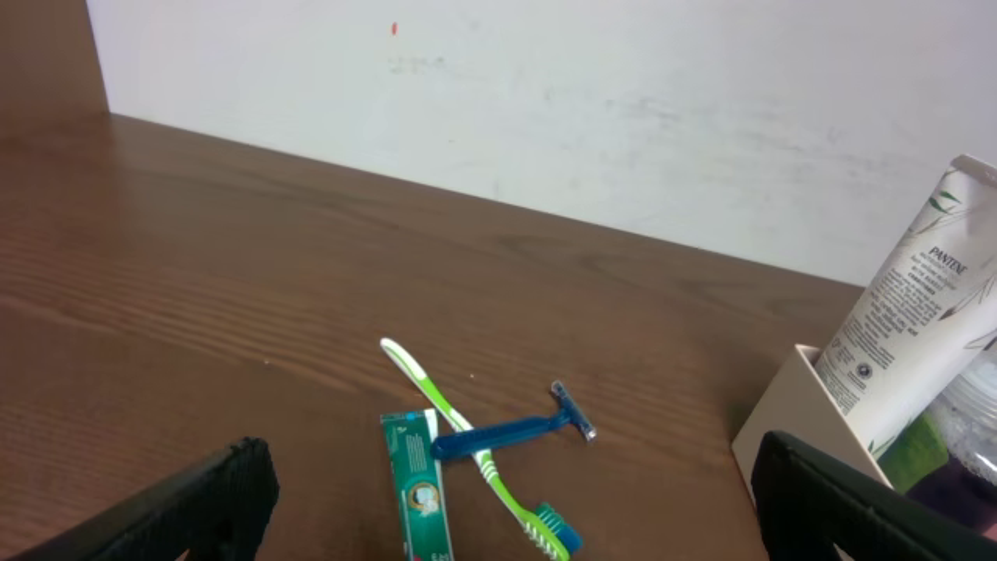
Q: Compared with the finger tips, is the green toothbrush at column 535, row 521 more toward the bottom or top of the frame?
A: bottom
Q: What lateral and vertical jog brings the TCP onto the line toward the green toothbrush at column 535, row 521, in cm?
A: 1.7cm right, then 15.2cm down
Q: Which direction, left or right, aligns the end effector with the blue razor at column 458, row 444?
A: left
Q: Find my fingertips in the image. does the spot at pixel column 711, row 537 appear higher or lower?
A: lower
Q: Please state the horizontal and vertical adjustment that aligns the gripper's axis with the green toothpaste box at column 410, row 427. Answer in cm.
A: 5.3cm left, then 13.2cm down
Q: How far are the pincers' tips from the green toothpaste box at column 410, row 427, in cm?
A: 21.0cm
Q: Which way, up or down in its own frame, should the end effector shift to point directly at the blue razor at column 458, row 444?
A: down
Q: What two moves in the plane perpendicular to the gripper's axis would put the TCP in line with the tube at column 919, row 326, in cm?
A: 20.1cm right, then 5.3cm down
